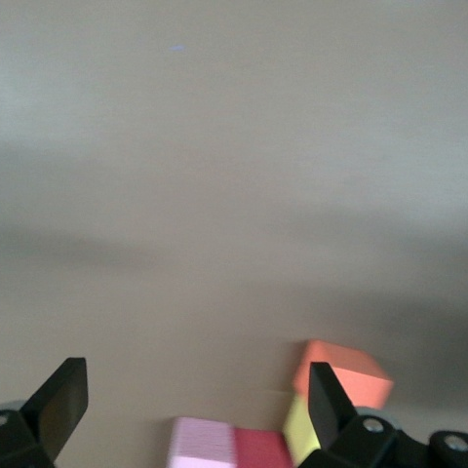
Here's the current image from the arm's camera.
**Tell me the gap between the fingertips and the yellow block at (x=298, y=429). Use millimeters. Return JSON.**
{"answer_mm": 301}

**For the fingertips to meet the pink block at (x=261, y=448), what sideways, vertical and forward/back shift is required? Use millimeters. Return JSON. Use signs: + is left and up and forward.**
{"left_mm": -53, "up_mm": -188, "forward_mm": 229}

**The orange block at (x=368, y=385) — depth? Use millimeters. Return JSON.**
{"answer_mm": 360}

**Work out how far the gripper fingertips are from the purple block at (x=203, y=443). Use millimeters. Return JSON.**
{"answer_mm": 276}

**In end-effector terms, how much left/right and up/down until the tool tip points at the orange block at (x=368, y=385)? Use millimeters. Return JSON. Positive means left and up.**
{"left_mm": -150, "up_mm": -96}

